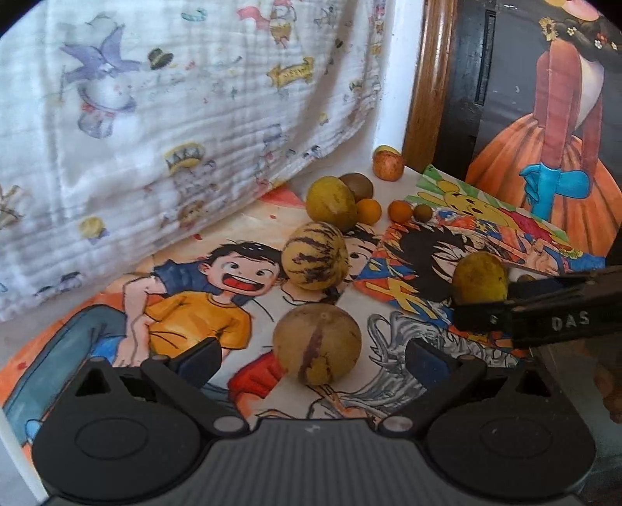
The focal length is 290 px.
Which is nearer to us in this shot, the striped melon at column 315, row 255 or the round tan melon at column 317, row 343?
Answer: The closer one is the round tan melon.
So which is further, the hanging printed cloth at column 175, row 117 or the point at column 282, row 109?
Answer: It's the point at column 282, row 109.
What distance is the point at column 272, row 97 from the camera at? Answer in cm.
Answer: Roughly 22cm from the viewpoint.
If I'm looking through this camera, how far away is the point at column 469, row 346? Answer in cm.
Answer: Approximately 19cm.
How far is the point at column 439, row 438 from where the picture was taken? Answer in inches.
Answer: Estimated at 2in.
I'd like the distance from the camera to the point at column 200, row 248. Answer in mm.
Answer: It's roughly 242mm from the lens.
